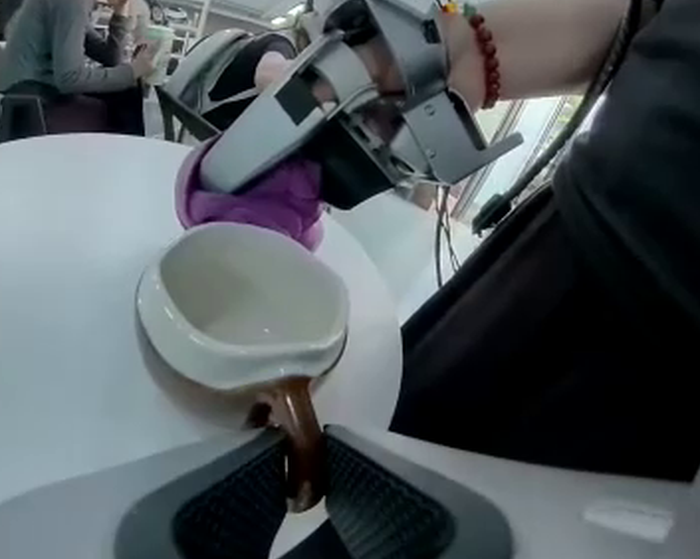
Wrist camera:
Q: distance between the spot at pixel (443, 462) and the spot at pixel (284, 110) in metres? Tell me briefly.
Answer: Around 0.159 metres.
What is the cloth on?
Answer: The cloth is on the white table.
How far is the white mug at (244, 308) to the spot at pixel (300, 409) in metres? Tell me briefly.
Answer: roughly 0.068 metres
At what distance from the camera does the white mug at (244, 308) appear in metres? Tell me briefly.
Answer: About 0.152 metres from the camera.
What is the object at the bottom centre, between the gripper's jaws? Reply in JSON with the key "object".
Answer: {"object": "brown handle"}
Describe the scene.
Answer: A wrist-view camera shows dark gripper jaws around the brown handle of a pale cup at a white round table. Beyond it, a metal gripper device worn on or held by someone's hand presses against a purple cloth. Someone in dark clothes is on the right, and another person sits in the background at the upper left.
